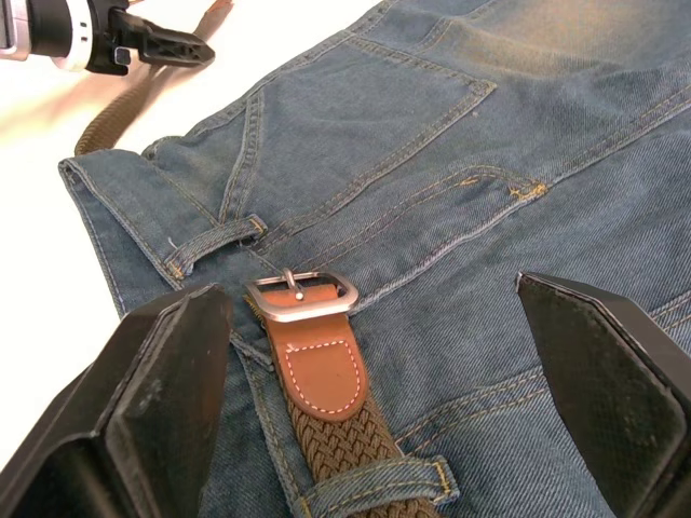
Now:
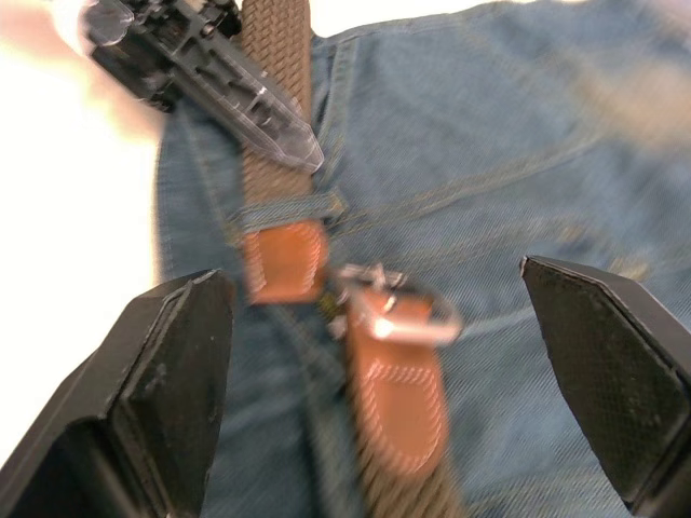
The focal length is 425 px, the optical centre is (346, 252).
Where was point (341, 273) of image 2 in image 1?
[259, 283]
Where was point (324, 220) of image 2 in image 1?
[248, 240]
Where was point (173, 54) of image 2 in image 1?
moved
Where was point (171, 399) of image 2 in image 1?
on the gripper
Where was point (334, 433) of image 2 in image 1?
[273, 404]
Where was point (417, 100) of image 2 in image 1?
[318, 119]
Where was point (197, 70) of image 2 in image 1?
moved
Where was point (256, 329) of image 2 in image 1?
hidden
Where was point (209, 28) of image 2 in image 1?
moved
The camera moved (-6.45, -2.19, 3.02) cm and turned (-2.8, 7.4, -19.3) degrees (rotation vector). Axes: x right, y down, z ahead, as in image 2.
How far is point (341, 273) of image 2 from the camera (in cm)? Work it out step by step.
Match in image 1: (259, 283)
Lens distortion: small
Without the rotation = (259, 283) rotated by (2.8, -7.4, 19.3) degrees = (199, 222)
Disparity in x = 199 - 341 = -142 px
Pixels from centre = 199 - 346 = -147 px
Depth = (focal length × move right - pixels from centre × move ahead) / disparity = (425 × (-6.45) - (-147) × 3.02) / (-142) = (-2741.25 - (-443.94)) / (-142) = -2297.31 / (-142) = 16.2 cm
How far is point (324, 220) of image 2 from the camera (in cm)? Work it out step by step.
Match in image 1: (248, 240)
Lens distortion: small
Without the rotation = (248, 240) rotated by (2.8, -7.4, 19.3) degrees = (202, 176)
Disparity in x = 202 - 324 = -122 px
Pixels from centre = 202 - 346 = -144 px
Depth = (focal length × move right - pixels from centre × move ahead) / disparity = (425 × (-6.45) - (-144) × 3.02) / (-122) = (-2741.25 - (-434.88)) / (-122) = -2306.37 / (-122) = 18.9 cm
